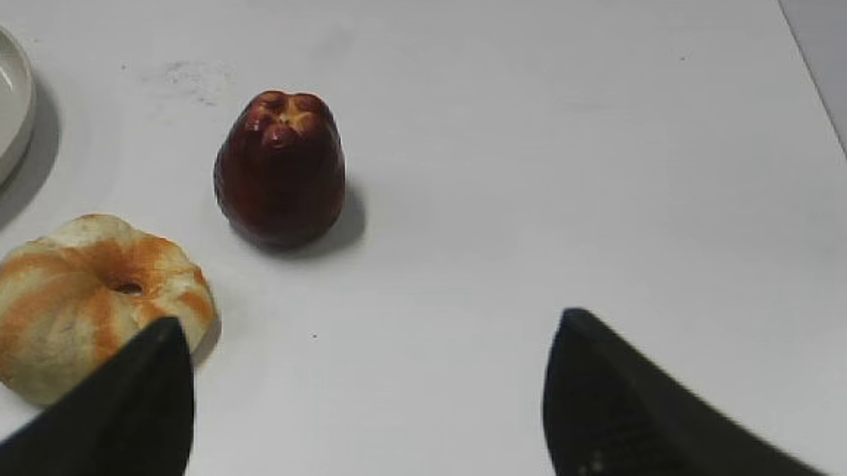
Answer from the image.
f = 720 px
If we only count the gripper's forward direction, how far is the apple from the fingertips in cm? A rough figure will do. -> 23
How far do the fingertips need to slide left or right to match up with the apple in cm? A rough figure will do. -> left: 4
